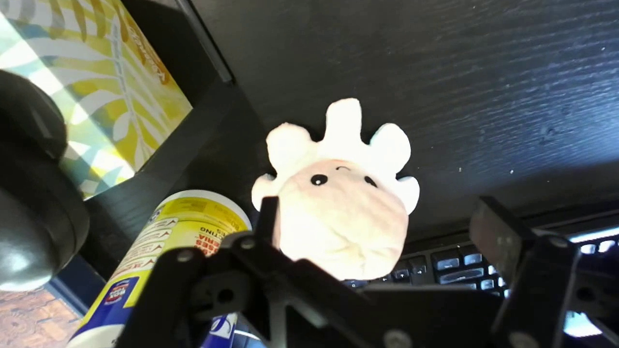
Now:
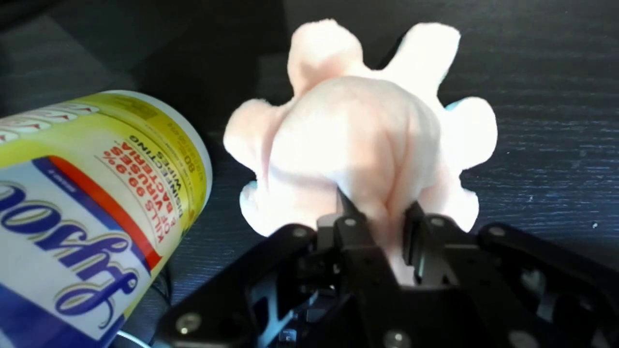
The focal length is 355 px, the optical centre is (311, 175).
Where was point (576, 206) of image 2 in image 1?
[493, 164]
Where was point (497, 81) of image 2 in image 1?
[406, 109]
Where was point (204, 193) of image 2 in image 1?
hidden
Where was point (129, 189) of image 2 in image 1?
hidden
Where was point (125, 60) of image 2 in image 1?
[175, 174]
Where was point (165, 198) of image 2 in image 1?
hidden
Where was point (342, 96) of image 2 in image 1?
[303, 177]
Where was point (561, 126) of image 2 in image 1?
[460, 120]
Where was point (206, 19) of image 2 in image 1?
[213, 136]
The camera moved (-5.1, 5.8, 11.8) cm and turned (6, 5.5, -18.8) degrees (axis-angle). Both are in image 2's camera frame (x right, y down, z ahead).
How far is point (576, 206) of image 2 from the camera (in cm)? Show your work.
Same point in image 1: (493, 164)
Lens distortion: small
Without the rotation = (493, 164) rotated by (-6, -5.5, 18.8) degrees = (442, 252)
Shift in x = 442 - 576 = -134 px
Pixels from centre = 442 - 311 = 131 px
Depth = (focal length * move right - pixels from centre * move ahead) / shift = (355 * (-5.1) - 131 * 11.8) / (-134) = (-1810.5 - 1545.8) / (-134) = -3356.3 / (-134) = 25.0 cm
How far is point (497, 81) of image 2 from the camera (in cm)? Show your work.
Same point in image 1: (406, 109)
Lens distortion: small
Without the rotation = (406, 109) rotated by (-6, -5.5, 18.8) degrees = (380, 175)
Shift in x = 380 - 497 = -117 px
Pixels from centre = 380 - 311 = 69 px
Depth = (focal length * move right - pixels from centre * move ahead) / shift = (355 * (-5.1) - 69 * 11.8) / (-117) = (-1810.5 - 814.2) / (-117) = -2624.7 / (-117) = 22.4 cm
